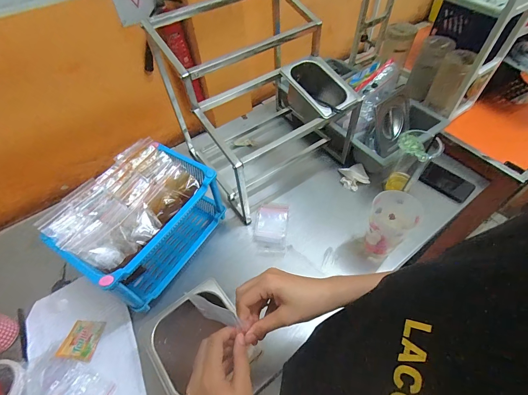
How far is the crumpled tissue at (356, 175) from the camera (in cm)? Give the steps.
Edge pixels: (340, 182), (367, 174)
Real size: about 8.2 cm
Size in the image = sqrt((367 - 340)^2 + (182 - 174)^2) = 28 px
Focal length: about 290 px
Distance from the camera = focal length * real size / size in the image = 290 * 8.2 / 28 = 84.9 cm
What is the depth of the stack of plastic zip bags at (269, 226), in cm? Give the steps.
Edge pixels: (271, 203), (271, 244)
Real size: about 11.2 cm
Size in the image = 244 - 203 = 41 px
Distance from the camera = focal length * real size / size in the image = 290 * 11.2 / 41 = 79.2 cm
